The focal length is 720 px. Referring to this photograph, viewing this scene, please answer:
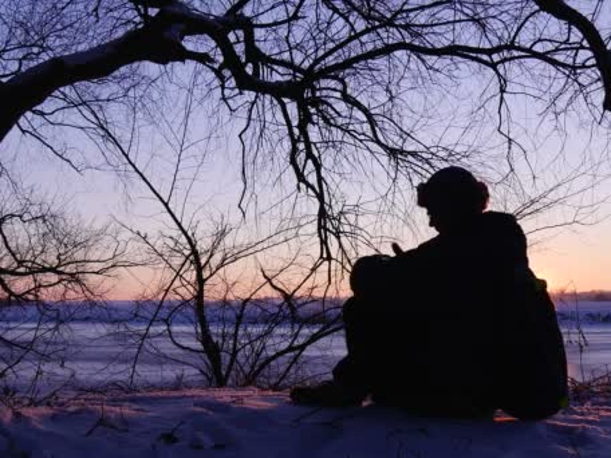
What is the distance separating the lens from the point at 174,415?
3.49m

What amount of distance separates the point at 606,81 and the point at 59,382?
6.57 meters

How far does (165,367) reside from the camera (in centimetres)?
1066

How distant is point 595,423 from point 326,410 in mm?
1262

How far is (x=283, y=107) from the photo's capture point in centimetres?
563

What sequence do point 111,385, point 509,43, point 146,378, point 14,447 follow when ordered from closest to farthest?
point 14,447, point 509,43, point 111,385, point 146,378

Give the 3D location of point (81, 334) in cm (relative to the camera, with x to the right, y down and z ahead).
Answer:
(-535, 251, 1695)

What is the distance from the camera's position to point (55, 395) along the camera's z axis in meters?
4.53

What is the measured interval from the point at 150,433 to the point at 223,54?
2.95 meters

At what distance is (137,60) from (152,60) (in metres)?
0.09

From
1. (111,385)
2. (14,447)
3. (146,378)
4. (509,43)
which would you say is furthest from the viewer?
(146,378)

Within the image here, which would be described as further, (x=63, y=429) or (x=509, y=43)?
(x=509, y=43)

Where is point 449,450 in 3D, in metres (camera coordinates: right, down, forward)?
(0.57, 0.88, 2.86)

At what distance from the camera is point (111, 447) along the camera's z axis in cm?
292

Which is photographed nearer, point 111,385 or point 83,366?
point 111,385

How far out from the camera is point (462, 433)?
3.04m

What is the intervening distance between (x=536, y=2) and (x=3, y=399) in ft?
13.5

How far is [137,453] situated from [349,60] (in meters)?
3.22

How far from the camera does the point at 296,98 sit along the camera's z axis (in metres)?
5.41

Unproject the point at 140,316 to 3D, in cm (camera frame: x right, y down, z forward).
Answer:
(-146, 77, 629)

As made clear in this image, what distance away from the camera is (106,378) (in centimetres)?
938

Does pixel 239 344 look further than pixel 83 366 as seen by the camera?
No

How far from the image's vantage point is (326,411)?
344cm
